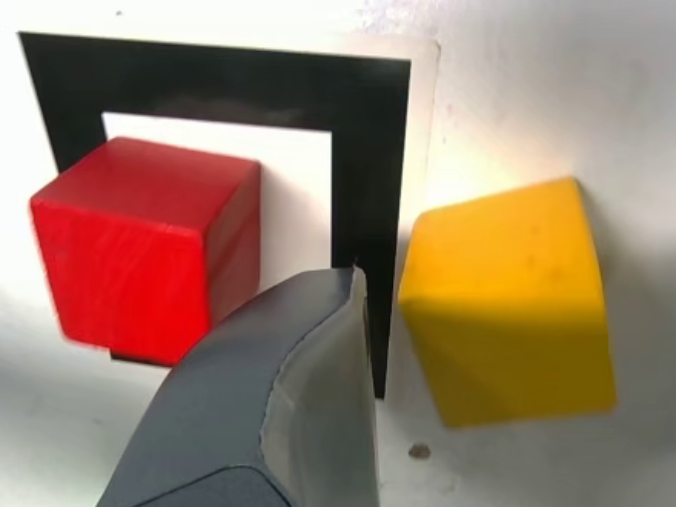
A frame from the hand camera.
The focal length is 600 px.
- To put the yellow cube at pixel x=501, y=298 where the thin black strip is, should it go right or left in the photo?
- left
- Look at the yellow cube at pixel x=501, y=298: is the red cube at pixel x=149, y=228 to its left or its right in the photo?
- left
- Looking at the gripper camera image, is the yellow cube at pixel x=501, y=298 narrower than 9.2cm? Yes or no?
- yes
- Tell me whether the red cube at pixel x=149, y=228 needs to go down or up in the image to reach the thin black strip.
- up
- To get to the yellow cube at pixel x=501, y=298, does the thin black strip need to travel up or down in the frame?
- down
